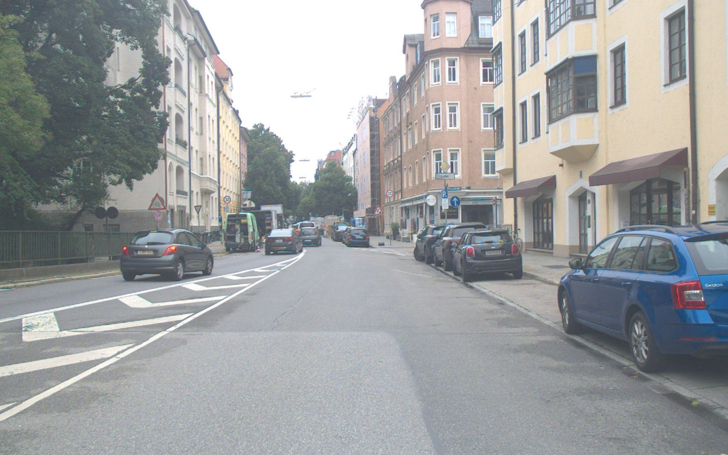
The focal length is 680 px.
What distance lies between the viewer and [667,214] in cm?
2031

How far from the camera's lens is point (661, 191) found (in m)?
20.6

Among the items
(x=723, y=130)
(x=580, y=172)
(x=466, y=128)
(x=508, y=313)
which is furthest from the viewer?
(x=466, y=128)

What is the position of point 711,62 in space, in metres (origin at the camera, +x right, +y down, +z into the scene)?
(8.80, -4.00, 17.07)

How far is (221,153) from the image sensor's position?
254 feet

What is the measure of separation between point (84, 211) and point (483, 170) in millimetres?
28738

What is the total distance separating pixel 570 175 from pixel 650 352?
2035cm

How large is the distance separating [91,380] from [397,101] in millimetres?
65768

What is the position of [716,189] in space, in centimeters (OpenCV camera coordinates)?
(888, -92, 1700)

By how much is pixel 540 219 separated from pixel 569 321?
2260cm

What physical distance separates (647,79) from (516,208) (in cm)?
1387

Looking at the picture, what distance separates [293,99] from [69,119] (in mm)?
16515

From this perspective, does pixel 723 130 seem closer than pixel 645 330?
No

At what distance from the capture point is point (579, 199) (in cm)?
2684

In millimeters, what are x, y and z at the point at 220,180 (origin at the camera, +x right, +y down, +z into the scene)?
(-15929, -4966, 75785)

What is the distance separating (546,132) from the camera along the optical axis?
1159 inches

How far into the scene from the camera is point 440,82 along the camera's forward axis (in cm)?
5137

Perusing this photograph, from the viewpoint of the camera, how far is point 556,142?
85.1 ft

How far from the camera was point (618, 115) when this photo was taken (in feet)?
73.6

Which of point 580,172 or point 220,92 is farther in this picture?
point 220,92

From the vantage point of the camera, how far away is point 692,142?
59.0ft

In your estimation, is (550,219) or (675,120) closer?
(675,120)

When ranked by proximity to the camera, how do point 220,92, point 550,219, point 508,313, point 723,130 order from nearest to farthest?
point 508,313
point 723,130
point 550,219
point 220,92
